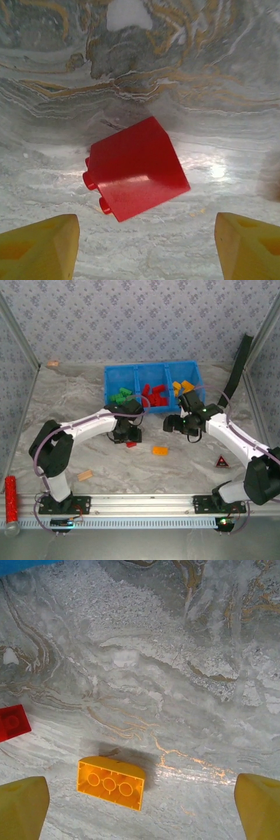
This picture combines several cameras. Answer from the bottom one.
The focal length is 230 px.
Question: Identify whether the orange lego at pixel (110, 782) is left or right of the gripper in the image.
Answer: Left.

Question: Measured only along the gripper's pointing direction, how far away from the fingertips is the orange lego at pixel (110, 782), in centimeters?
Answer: Around 8.7 centimeters.

